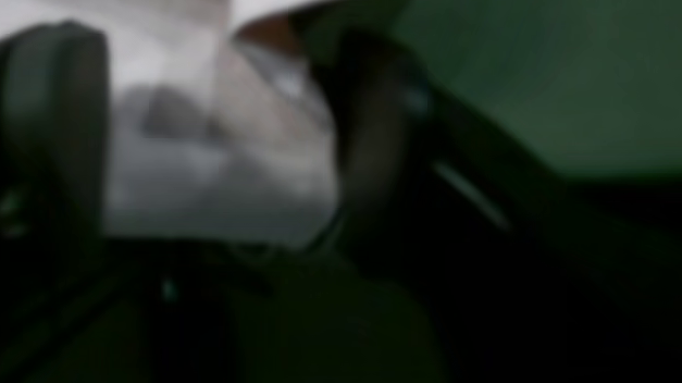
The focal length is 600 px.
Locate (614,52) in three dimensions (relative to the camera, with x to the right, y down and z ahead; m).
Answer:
(0.049, -0.026, 0.119)

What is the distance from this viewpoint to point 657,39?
118mm

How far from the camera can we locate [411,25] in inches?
4.25

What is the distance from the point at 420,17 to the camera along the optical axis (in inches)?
4.24

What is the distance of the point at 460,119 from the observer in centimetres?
8.6

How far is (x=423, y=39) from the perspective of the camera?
4.28 inches

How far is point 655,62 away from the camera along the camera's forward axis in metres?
0.119

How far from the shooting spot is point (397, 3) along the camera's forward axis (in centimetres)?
10.9

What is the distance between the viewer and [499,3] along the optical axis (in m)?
0.113

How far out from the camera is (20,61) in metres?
0.074
